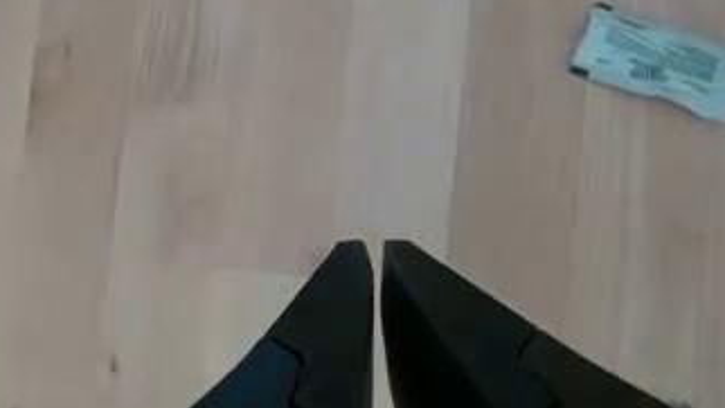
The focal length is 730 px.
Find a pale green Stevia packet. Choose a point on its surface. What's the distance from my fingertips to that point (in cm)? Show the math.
Where the fingertips would meet: at (368, 264), depth ≈ 11.0 cm
Pale green Stevia packet: at (642, 57), depth ≈ 27.3 cm
Forward = object depth - fingertip depth = 27.3 - 11.0 = 16.3 cm
Right of the fingertips ≈ 11.8 cm
Down from the fingertips ≈ -4.9 cm
Straight-line distance = sqrt(forward^2 + right^2 + down^2) = sqrt(16.3^2 + 11.8^2 + (-4.9)^2) = 20.7 cm
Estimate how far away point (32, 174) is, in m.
0.320
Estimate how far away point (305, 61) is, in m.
0.301
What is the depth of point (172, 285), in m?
0.304
